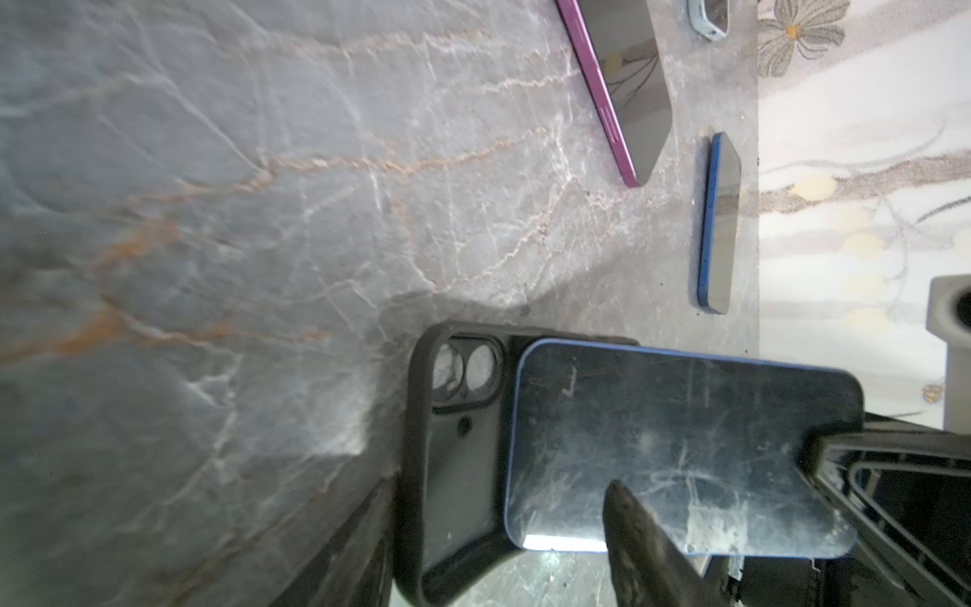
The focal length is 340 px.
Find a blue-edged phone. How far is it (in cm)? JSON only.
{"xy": [719, 228], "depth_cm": 30.1}
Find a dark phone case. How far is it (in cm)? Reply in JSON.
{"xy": [446, 498], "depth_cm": 10.6}
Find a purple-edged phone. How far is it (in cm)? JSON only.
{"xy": [608, 26], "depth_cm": 15.9}
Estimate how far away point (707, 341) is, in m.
0.312
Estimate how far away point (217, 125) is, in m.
0.070
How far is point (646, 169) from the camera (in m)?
0.195
